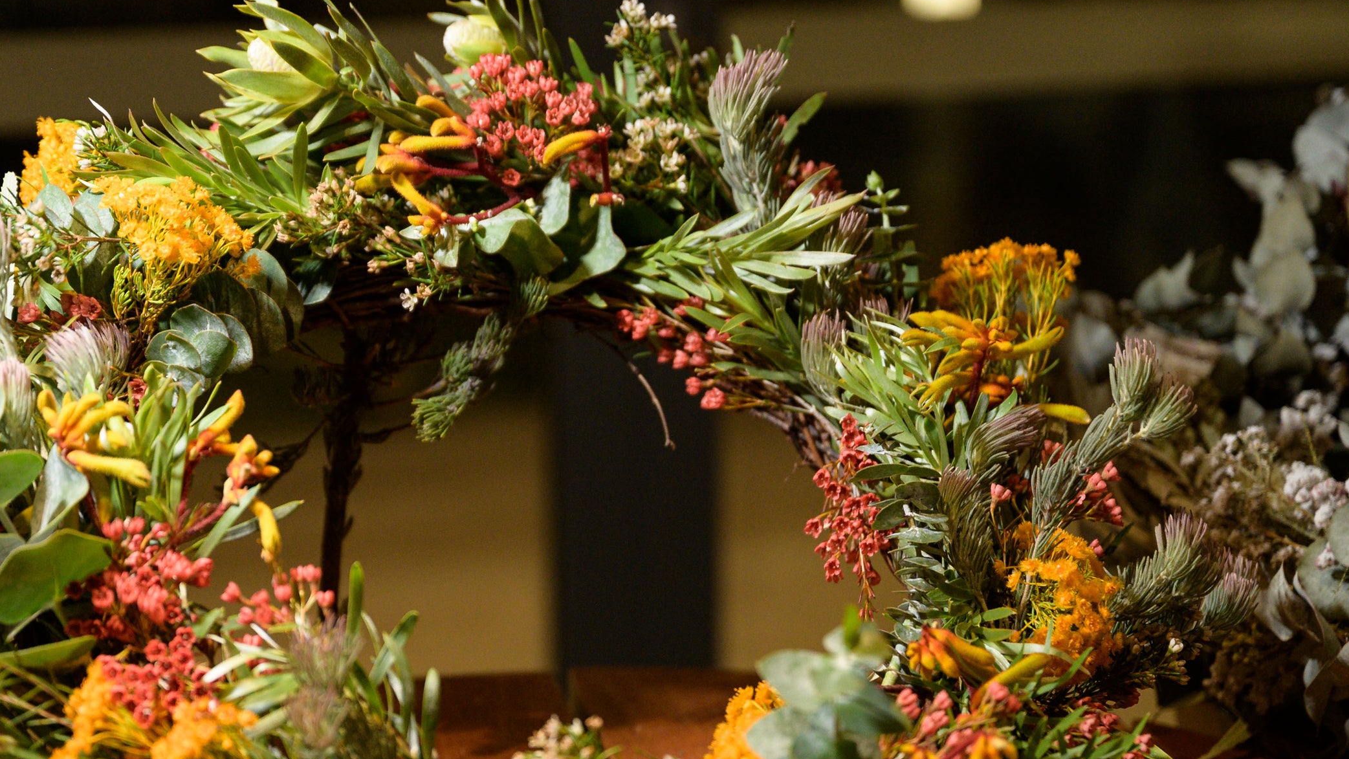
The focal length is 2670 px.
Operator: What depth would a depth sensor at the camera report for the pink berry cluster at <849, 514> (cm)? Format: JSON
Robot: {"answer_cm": 91.8}
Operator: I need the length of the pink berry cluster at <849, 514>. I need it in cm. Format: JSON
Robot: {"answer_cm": 6.8}
